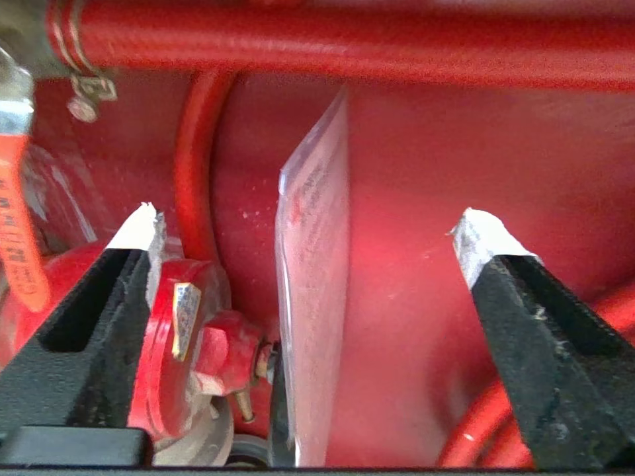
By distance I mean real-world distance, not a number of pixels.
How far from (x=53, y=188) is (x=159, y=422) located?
0.21m

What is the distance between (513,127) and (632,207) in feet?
0.24

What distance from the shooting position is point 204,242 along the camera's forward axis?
269 mm

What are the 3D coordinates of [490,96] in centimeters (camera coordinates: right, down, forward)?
(8.3, -6.9, 21.3)

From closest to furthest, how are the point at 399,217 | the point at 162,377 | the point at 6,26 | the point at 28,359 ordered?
the point at 28,359 < the point at 6,26 < the point at 162,377 < the point at 399,217

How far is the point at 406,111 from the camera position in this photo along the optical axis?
0.22 meters

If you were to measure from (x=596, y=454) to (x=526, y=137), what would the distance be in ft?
0.57

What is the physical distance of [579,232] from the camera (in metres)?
0.24

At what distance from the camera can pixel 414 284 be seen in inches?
10.84

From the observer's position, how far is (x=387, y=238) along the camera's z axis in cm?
26.4

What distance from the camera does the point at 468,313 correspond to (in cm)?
27.7

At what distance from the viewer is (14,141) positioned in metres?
0.14

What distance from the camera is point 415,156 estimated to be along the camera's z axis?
23.5 cm

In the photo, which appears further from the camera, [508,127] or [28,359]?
[508,127]

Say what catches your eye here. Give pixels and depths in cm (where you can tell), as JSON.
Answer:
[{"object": "orange lever handle", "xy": [8, 225], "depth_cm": 14.9}, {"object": "card", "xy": [313, 264]}]

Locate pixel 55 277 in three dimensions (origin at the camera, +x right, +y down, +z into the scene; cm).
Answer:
(-13.0, 2.0, 19.8)

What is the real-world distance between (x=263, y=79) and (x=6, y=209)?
0.14 metres

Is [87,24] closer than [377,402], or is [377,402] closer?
[87,24]
